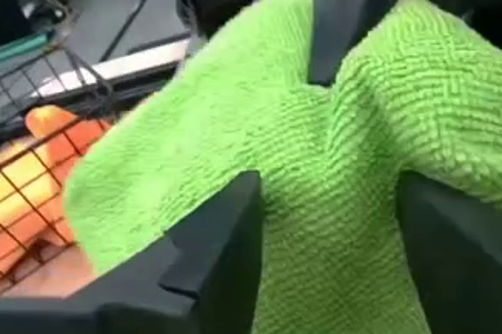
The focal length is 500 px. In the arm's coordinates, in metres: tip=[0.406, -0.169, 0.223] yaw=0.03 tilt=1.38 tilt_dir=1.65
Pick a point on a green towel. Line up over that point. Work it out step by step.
Green towel: pixel (411, 113)
Going straight down, the gripper lands at: (333, 203)
Gap right in the picture ≈ 0.021 m
Gap up in the picture ≈ 0.002 m
Picture right, in the arm's axes = (cos(yaw), sin(yaw)) = (cos(0.03), sin(0.03)) = (1.000, 0.030)
Picture up, in the arm's axes = (-sin(yaw), cos(yaw)) = (-0.030, 1.000)
Move = gap right × picture right + gap up × picture up = 0.021 × (1.000, 0.030) + 0.002 × (-0.030, 1.000) = (0.021, 0.003) m
Target = tip + move = (0.406, -0.169) + (0.021, 0.003) = (0.427, -0.166) m
Length of the move = √(0.021² + 0.003²) = 0.021 m
Already lined up (within 0.02 m)? 0.021 ≥ 0.02, so no
